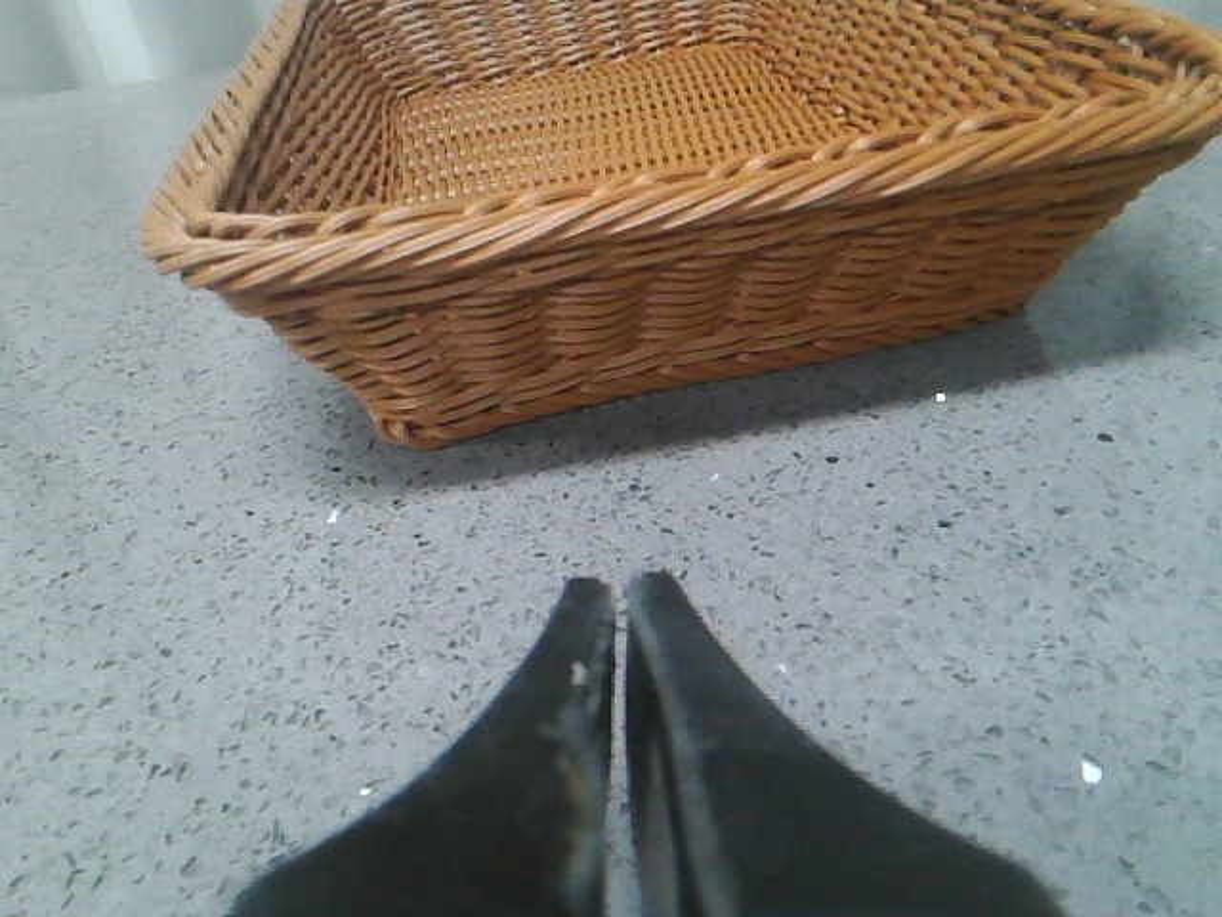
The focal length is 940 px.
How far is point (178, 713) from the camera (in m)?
0.17
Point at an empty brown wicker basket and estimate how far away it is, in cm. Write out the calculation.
Location: (671, 287)
Edges: (144, 224), (1104, 224)
Size in pixels = 1104 − 144 = 960 px
Actual size ≈ 20.7 cm
Distance = focal length × actual size / size in pixels = 940 × 20.7 / 960 = 20.3 cm
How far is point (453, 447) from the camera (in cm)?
23.1
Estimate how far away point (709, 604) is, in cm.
18.2
